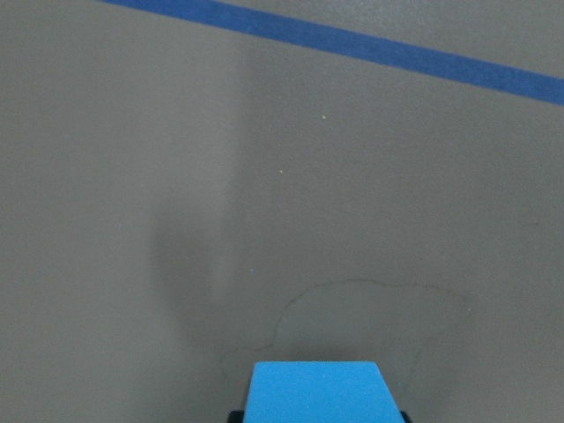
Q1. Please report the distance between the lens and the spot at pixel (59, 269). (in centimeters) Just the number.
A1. 17.2

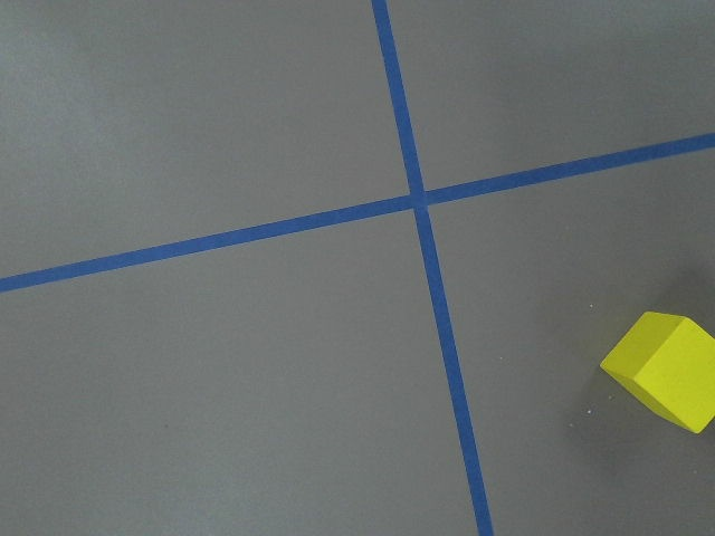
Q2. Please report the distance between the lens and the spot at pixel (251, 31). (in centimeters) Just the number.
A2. 36.6

